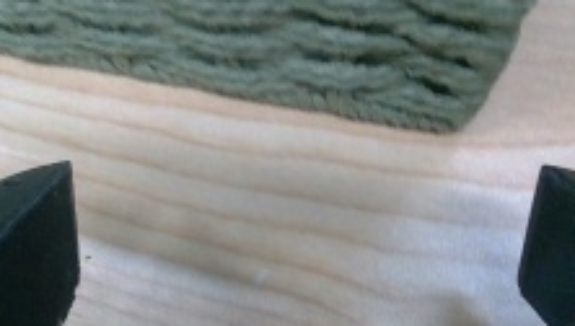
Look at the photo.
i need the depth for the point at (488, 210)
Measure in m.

about 0.126 meters

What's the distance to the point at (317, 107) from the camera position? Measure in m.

about 0.137 meters

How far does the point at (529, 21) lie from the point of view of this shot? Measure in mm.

about 156 millimeters

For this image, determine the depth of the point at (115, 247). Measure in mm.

about 120 millimeters

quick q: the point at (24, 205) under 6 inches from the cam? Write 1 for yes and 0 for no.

1

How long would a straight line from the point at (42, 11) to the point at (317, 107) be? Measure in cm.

about 7.0 centimeters

